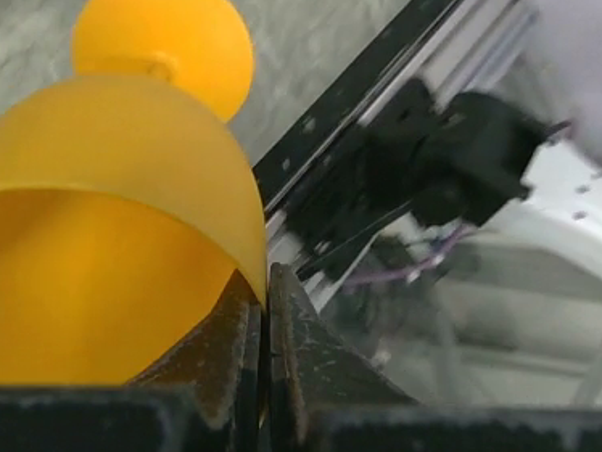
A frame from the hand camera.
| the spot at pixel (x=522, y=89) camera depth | 707mm. |
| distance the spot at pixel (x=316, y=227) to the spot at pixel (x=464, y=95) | 150mm. |
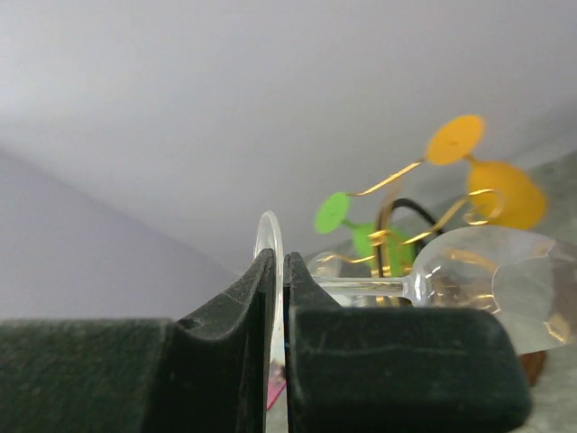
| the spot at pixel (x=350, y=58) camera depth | 530mm. |
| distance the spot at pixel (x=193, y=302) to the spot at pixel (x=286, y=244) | 323mm. |
